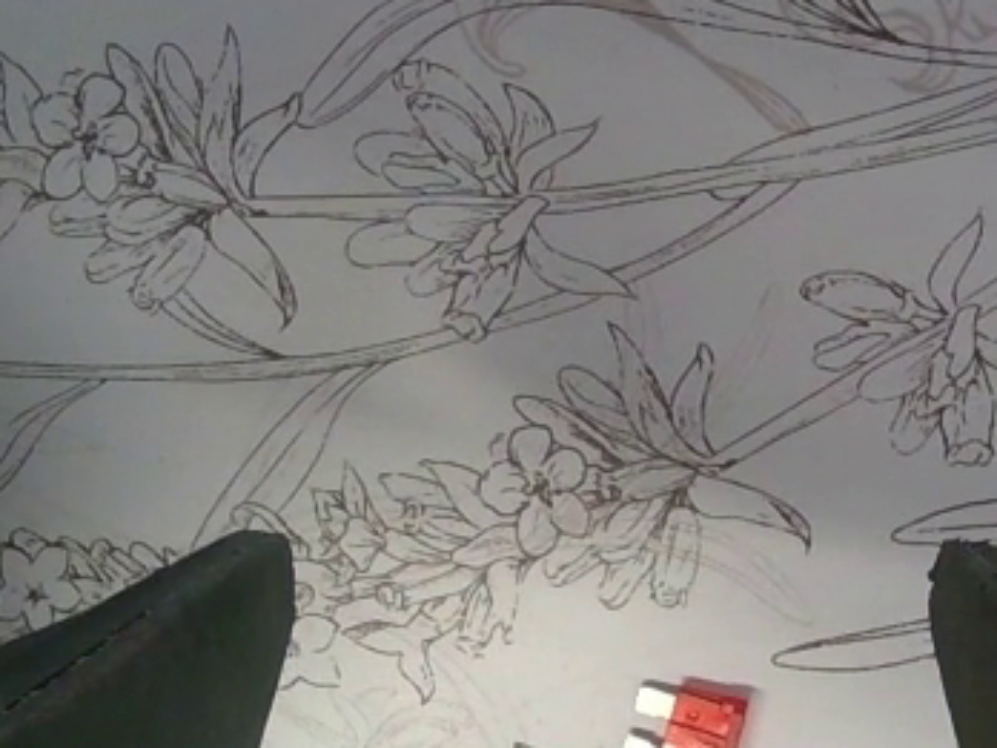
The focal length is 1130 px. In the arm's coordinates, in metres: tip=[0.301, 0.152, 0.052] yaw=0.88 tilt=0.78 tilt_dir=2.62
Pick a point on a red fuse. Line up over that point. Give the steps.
Red fuse: pixel (706, 720)
Spot straight below the gripper: (637, 505)
Offset right in the picture ≈ 0.012 m
Offset up in the picture ≈ -0.037 m
Picture right, in the arm's axes = (cos(yaw), sin(yaw)) = (cos(0.88), sin(0.88)) = (0.637, 0.771)
Picture up, in the arm's axes = (-sin(yaw), cos(yaw)) = (-0.771, 0.637)
Move = offset right × picture right + offset up × picture up = 0.012 × (0.637, 0.771) + (-0.037) × (-0.771, 0.637) = (0.036, -0.014) m
Goal = tip + move = (0.301, 0.152) + (0.036, -0.014) = (0.337, 0.138) m
Length of the move = √(0.036² + (-0.014)²) = 0.039 m
Lined up already (within 0.02 m)? 0.039 ≥ 0.02, so no
